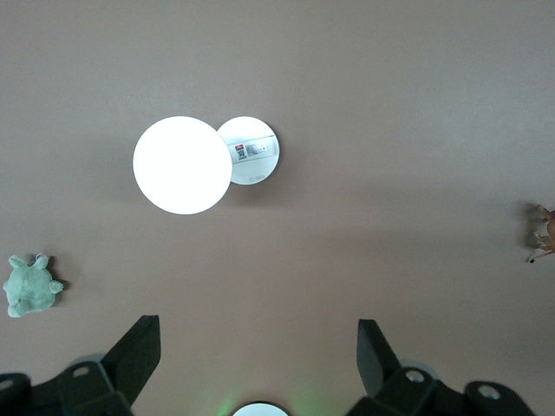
Pixel (420, 89) vs pixel (97, 333): is the first one farther from the camera? Return JSON.

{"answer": false}

Is pixel (273, 354) nearer the camera than pixel (109, 60) is? Return JSON.

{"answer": false}

How much further from the lens than pixel (388, 63) is pixel (540, 355)? Measure in centimeters. Roughly is fine. Return JSON.

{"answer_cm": 10}

What is the depth value of pixel (377, 249)? Measure in centimeters. Roughly is fine. Return JSON.

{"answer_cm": 65}

What is the Euclidean distance between pixel (540, 355) and pixel (388, 63)? Measure in centimeters. Roughly is fine. Return JSON.

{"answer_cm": 66}

